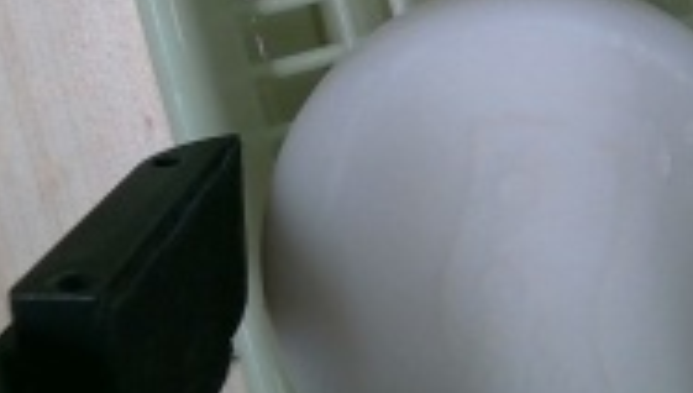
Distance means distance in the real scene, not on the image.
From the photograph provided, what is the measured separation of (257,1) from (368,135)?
54 mm

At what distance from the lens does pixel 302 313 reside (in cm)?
8.2

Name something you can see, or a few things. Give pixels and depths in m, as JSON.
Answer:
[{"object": "white ball", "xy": [528, 253], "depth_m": 0.074}]

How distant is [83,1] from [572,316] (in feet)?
0.351

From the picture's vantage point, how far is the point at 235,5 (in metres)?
0.119

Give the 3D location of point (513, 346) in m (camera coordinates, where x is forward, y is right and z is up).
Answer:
(0.076, 0.016, -0.014)

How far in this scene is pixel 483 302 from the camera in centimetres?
7.6

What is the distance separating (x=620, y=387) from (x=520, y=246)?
0.054 ft

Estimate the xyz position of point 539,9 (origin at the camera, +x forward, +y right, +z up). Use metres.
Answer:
(0.074, 0.018, 0.018)

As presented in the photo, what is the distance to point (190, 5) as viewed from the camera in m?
0.111

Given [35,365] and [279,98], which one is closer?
[35,365]

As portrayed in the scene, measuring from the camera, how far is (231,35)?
4.57 inches

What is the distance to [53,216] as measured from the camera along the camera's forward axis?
15.2cm

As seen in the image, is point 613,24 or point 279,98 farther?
point 279,98

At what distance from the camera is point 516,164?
0.242ft

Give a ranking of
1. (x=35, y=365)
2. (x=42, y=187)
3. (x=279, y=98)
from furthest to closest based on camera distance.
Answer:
(x=42, y=187) > (x=279, y=98) > (x=35, y=365)

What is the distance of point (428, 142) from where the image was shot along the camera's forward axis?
0.075 m
